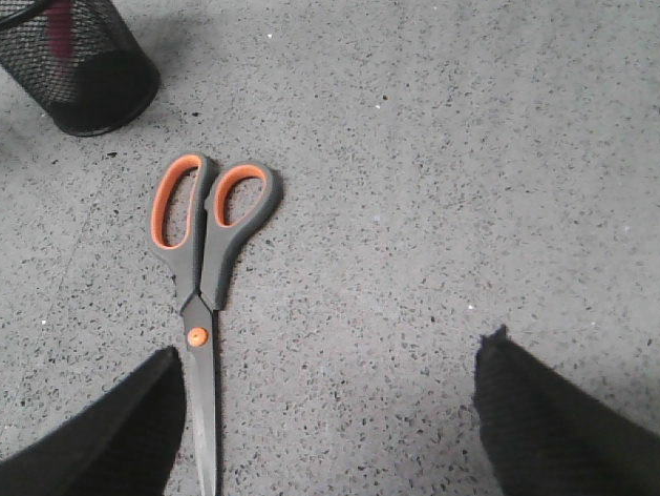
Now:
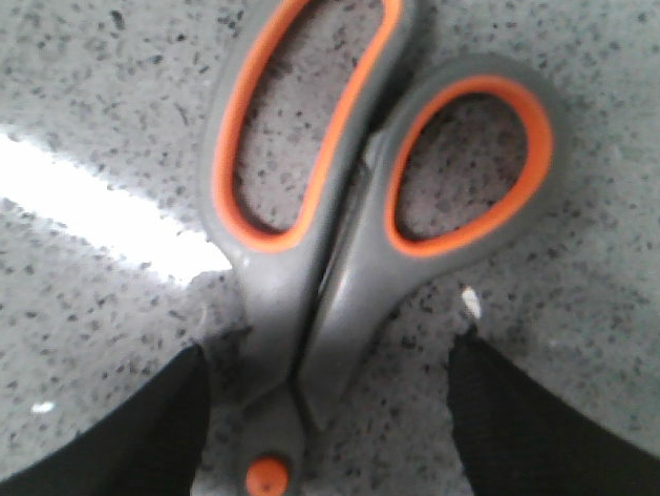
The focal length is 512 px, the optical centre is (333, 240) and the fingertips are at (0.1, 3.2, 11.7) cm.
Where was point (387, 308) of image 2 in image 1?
[225, 247]
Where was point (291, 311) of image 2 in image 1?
[189, 264]
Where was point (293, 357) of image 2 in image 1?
[195, 281]
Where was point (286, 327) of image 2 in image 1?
[189, 271]
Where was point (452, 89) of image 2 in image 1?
[228, 175]
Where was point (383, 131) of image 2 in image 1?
[209, 196]
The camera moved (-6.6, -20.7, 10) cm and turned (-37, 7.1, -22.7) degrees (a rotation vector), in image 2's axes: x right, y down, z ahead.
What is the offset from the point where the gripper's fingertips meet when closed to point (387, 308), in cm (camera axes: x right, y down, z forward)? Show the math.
Same point in image 1: (225, 247)
Lens distortion: small
Corrected for the turn = (225, 247) rotated by (37, -7.1, 22.7) degrees = (204, -213)
Shift in y = -213 - 308 = -521 px
Pixels from centre = -213 - 240 = -453 px
Depth = (focal length * move down - pixels from centre * move ahead) / shift = (512 * (-20.7) - (-453) * 10) / (-521) = (-10598.4 - (-4530)) / (-521) = -6068.4 / (-521) = 11.6 cm
Right of the camera = (x - centre x) * depth / focal length = (387 - 333) * 11.6 / 512 = 1.2 cm
Down from the camera = (y - centre y) * depth / focal length = (308 - 240) * 11.6 / 512 = 1.5 cm
From the fingertips = (right, down, depth) - fingertips = (1.2, 1.5, 11.6) - (0.1, 3.2, 11.7) = (1.1, -1.7, -0.1) cm
Between the fingers? maybe
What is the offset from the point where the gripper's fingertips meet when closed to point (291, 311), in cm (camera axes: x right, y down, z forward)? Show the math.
Same point in image 1: (189, 264)
Lens distortion: small
Corrected for the turn = (189, 264) rotated by (37, -7.1, 22.7) degrees = (152, -210)
Shift in y = -210 - 311 = -521 px
Pixels from centre = -210 - 240 = -450 px
Depth = (focal length * move down - pixels from centre * move ahead) / shift = (512 * (-20.7) - (-450) * 10) / (-521) = (-10598.4 - (-4500)) / (-521) = -6098.4 / (-521) = 11.7 cm
Right of the camera = (x - centre x) * depth / focal length = (291 - 333) * 11.7 / 512 = -1.0 cm
Down from the camera = (y - centre y) * depth / focal length = (311 - 240) * 11.7 / 512 = 1.6 cm
From the fingertips = (right, down, depth) - fingertips = (-1.0, 1.6, 11.7) - (0.1, 3.2, 11.7) = (-1.1, -1.6, 0.0) cm
Between the fingers? maybe
